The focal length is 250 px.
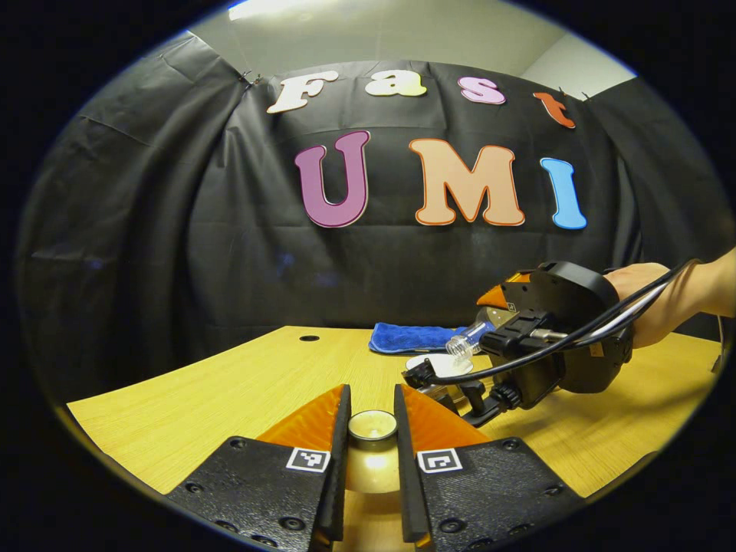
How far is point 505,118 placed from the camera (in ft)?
1.964

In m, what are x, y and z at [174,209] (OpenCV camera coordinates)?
(-0.544, -0.214, 0.505)

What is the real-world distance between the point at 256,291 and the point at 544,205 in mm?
948

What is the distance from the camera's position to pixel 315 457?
61 mm

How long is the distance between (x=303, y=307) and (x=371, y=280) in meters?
0.232

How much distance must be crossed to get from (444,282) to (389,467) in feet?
2.058

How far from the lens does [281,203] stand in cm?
70.7

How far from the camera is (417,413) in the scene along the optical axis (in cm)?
10.6

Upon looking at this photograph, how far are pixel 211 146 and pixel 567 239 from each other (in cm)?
120.0

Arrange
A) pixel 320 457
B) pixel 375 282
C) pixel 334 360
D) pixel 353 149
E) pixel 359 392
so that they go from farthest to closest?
pixel 375 282 > pixel 353 149 > pixel 334 360 > pixel 359 392 > pixel 320 457

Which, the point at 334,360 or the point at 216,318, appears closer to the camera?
the point at 334,360

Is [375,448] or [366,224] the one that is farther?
[366,224]

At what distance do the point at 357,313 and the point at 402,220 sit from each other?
0.332m

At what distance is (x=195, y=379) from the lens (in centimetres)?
28.3

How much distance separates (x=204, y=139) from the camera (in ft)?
1.823

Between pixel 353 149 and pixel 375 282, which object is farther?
pixel 375 282

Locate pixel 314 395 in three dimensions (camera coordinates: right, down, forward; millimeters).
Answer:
(-74, 184, 293)

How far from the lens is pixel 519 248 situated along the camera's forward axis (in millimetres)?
611

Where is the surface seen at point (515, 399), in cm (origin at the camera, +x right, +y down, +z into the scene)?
(11.2, 10.7, 14.0)

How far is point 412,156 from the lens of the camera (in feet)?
2.089

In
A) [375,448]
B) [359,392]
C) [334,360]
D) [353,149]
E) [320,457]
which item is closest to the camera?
[320,457]

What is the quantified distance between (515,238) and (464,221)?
0.166 metres

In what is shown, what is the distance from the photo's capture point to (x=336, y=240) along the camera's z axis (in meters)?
0.697
